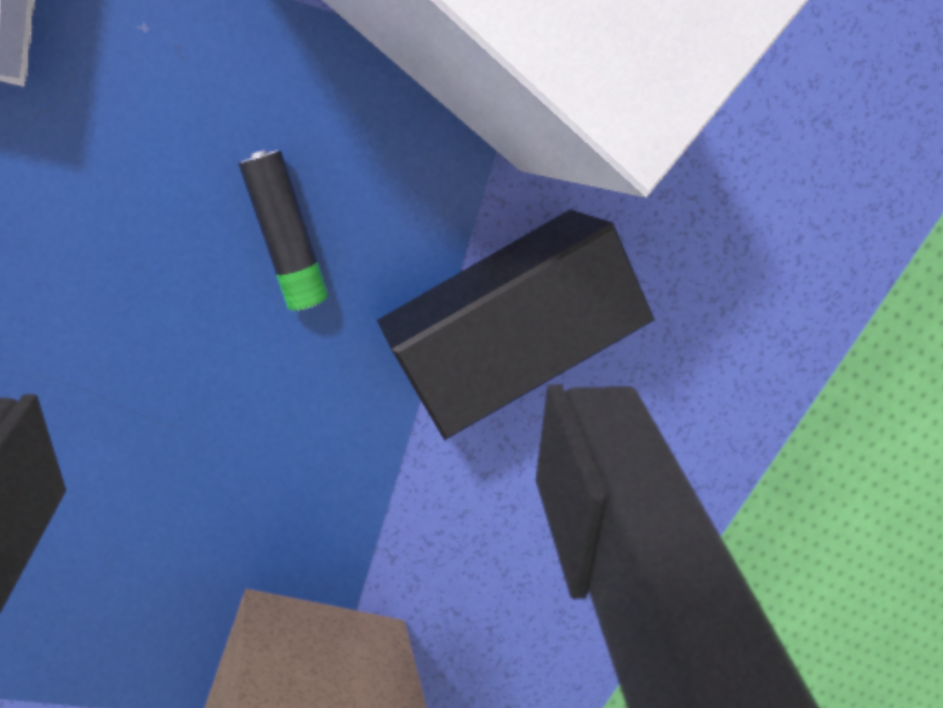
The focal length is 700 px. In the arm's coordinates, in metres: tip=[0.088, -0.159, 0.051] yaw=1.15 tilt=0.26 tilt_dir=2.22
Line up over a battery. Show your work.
Battery: pixel (284, 228)
Going straight down, the gripper lands at: (286, 246)
Error right in the image ≈ 0.000 m
Error up in the image ≈ 0.005 m
Image right, in the arm's axes = (cos(yaw), sin(yaw)) = (cos(1.15), sin(1.15)) = (0.408, 0.913)
Image up, in the arm's axes = (-sin(yaw), cos(yaw)) = (-0.913, 0.408)
Move = error right * image right + error up * image up = 0.000 * (0.408, 0.913) + 0.005 * (-0.913, 0.408) = (-0.005, 0.002) m
Goal = tip + move = (0.088, -0.159) + (-0.005, 0.002) = (0.083, -0.157) m
Length of the move = sqrt((-0.005)^2 + 0.002^2) = 0.005 m
Already lined up (within 0.02 m)? 0.005 < 0.02, so yes
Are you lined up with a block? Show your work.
Block: pixel (517, 319)
Going straight down, the gripper lands at: (286, 246)
Error right in the image ≈ 0.070 m
Error up in the image ≈ -0.021 m
Image right, in the arm's axes = (cos(yaw), sin(yaw)) = (cos(1.15), sin(1.15)) = (0.408, 0.913)
Image up, in the arm's axes = (-sin(yaw), cos(yaw)) = (-0.913, 0.408)
Move = error right * image right + error up * image up = 0.070 * (0.408, 0.913) + (-0.021) * (-0.913, 0.408) = (0.048, 0.055) m
Goal = tip + move = (0.088, -0.159) + (0.048, 0.055) = (0.136, -0.104) m
Length of the move = sqrt(0.048^2 + 0.055^2) = 0.073 m
Lined up (within 0.02 m)? 0.073 >= 0.02, so no
